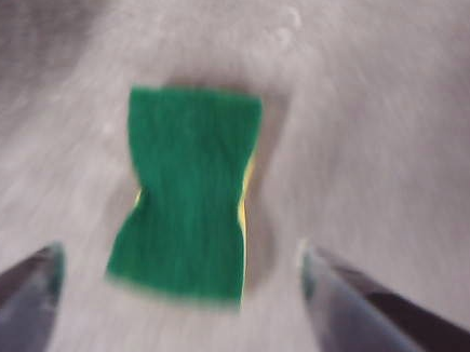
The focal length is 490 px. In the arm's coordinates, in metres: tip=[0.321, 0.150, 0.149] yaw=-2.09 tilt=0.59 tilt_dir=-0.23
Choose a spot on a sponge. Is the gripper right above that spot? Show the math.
Sponge: pixel (178, 247)
Spot straight below the gripper: (226, 268)
Offset right in the picture ≈ -0.022 m
Offset up in the picture ≈ 0.009 m
Picture right, in the arm's axes = (cos(yaw), sin(yaw)) = (cos(-2.09), sin(-2.09)) = (-0.496, -0.868)
Picture up, in the arm's axes = (-sin(yaw), cos(yaw)) = (0.868, -0.496)
Move = offset right × picture right + offset up × picture up = -0.022 × (-0.496, -0.868) + 0.009 × (0.868, -0.496) = (0.019, 0.015) m
Target = tip + move = (0.321, 0.150) + (0.019, 0.015) = (0.340, 0.165) m
Length of the move = √(0.019² + 0.015²) = 0.024 m
Lined up (within 0.02 m)? 0.024 ≥ 0.02, so no
